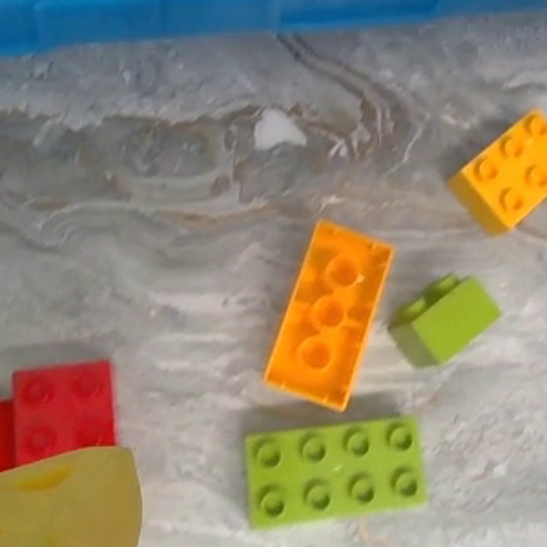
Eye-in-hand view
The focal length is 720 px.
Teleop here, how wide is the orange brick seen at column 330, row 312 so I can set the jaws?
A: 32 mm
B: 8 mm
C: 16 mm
A
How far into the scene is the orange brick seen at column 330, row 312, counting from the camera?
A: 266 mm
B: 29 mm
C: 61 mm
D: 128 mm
A
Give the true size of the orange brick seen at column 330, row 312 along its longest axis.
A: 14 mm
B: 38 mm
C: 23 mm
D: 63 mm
D
